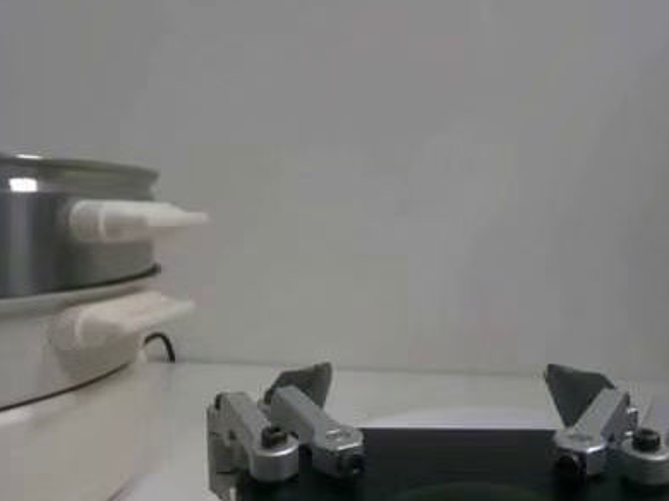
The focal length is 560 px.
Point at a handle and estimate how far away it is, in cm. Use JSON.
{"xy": [105, 222], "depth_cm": 30.5}
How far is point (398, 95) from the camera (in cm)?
64.8
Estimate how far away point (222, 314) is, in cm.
68.8
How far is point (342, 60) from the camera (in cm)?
65.1
